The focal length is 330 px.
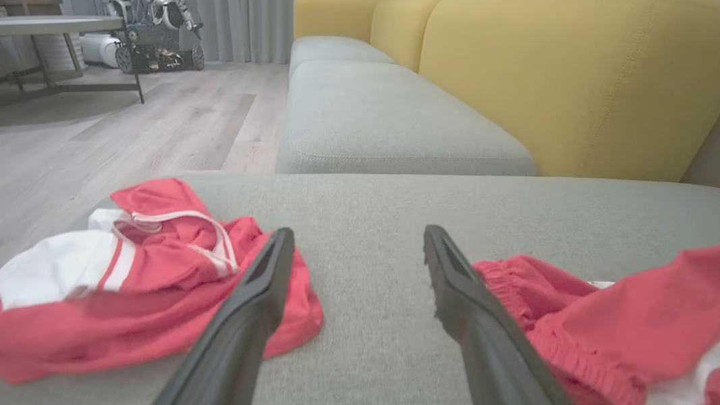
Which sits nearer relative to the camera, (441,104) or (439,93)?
(441,104)

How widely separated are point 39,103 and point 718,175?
9.723ft

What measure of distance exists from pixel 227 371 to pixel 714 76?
3.026 feet

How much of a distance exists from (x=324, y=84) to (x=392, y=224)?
0.786m

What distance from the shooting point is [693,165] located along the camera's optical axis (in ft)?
2.369

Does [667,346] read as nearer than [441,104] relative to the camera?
Yes

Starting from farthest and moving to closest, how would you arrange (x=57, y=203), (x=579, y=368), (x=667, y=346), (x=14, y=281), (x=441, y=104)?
(x=57, y=203) → (x=441, y=104) → (x=14, y=281) → (x=667, y=346) → (x=579, y=368)

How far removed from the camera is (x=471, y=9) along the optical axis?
1.127m

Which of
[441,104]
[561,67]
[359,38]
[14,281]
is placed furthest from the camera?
[359,38]

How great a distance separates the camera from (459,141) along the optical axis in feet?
2.315

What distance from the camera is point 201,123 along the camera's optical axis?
1.739 m

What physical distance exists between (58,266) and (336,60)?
1449 mm

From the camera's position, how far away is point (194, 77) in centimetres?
264.3

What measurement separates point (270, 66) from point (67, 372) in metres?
3.544

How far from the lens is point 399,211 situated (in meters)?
0.386

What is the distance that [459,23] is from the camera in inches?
46.89

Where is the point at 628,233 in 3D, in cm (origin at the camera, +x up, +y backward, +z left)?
(-3.5, -37.2, -30.8)

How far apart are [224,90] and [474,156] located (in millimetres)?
2197

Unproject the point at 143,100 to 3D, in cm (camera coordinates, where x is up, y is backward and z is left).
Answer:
(61.9, -197.0, 131.6)

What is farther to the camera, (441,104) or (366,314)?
(441,104)

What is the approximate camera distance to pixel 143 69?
8.803 ft

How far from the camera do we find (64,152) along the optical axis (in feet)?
4.301

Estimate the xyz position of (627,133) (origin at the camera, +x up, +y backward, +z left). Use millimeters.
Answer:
(135, -640, -526)
